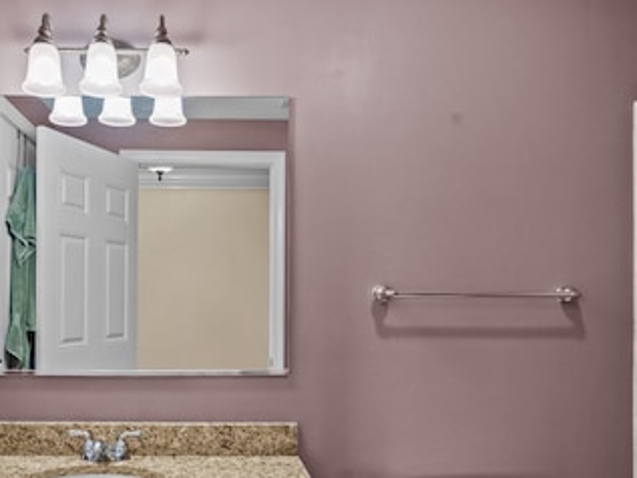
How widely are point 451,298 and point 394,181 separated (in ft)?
1.25

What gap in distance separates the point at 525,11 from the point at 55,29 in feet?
4.55

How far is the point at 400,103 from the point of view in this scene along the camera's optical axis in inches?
88.2

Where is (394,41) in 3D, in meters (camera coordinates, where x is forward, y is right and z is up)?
(2.25, 0.21, 0.58)

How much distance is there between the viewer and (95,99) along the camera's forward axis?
2080 millimetres

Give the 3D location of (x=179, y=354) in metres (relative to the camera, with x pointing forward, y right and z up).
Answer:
(2.07, -0.40, -0.34)

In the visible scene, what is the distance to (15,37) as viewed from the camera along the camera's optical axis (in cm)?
209

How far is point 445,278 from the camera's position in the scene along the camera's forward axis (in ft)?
7.27

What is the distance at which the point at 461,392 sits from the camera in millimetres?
2195

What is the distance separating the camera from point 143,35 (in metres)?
2.14

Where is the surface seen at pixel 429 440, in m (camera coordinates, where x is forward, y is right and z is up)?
(2.17, 0.32, -0.60)

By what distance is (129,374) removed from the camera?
2.05 metres

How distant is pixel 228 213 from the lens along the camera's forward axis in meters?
2.12

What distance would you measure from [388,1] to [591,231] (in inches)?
35.7

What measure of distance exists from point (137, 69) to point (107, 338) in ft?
2.60

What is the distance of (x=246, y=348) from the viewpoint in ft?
6.93

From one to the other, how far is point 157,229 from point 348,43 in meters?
0.79

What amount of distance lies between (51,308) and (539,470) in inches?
59.4
